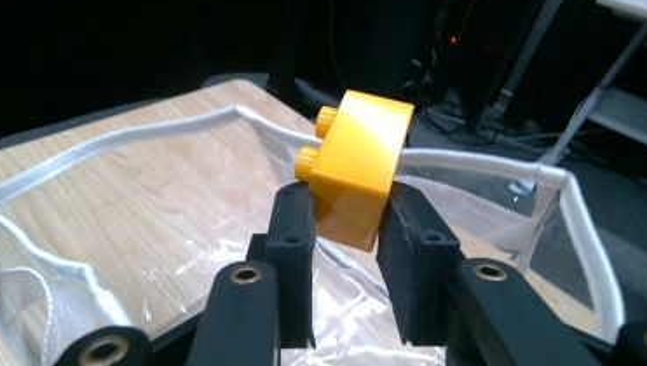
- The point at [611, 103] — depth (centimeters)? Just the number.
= 156
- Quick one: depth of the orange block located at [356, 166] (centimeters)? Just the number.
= 11
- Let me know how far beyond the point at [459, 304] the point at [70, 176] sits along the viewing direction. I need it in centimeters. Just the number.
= 34
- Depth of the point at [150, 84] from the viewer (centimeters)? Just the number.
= 143
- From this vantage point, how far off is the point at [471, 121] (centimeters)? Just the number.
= 167
